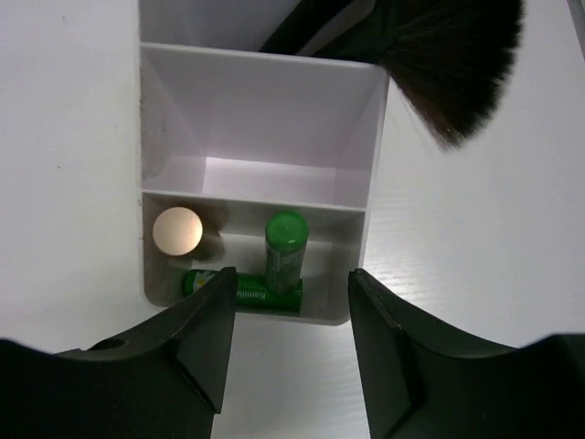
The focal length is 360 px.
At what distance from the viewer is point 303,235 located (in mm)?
149

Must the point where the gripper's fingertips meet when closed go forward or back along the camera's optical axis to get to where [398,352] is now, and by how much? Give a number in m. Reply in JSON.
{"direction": "back", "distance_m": 0.072}

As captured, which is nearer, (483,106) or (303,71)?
(483,106)

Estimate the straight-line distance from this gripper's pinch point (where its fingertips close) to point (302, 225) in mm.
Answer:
21

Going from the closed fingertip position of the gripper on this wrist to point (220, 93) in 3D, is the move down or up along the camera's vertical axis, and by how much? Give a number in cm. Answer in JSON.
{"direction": "up", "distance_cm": 7.8}

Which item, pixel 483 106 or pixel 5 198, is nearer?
pixel 483 106

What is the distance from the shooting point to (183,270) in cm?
20.4

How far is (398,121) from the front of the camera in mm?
256

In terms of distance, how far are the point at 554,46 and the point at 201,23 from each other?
27.1cm

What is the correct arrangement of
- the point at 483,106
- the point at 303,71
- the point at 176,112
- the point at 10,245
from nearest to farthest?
the point at 483,106 → the point at 303,71 → the point at 176,112 → the point at 10,245

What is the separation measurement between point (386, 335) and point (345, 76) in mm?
96

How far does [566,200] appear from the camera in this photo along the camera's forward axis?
0.251 meters

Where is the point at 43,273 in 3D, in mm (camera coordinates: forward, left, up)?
(222, 160, -31)

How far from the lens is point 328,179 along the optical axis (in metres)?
0.241

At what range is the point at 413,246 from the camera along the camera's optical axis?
0.239 m

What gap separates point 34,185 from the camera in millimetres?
233

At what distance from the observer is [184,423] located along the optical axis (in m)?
0.077

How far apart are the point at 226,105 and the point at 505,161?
0.663 feet

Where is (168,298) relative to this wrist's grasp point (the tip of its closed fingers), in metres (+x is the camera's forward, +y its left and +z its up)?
(0.027, 0.061, -0.015)

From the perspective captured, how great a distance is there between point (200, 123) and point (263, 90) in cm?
5.2

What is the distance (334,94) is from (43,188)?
7.94 inches

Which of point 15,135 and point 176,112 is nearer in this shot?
point 176,112

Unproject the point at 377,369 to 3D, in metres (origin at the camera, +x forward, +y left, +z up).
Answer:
(0.096, -0.021, -0.039)

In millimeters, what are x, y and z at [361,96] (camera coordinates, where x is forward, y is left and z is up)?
(147, -26, 52)

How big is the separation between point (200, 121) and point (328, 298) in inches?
4.97

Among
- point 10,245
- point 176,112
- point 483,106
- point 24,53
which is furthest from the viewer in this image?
point 24,53

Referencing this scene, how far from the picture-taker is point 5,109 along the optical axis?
9.49 inches
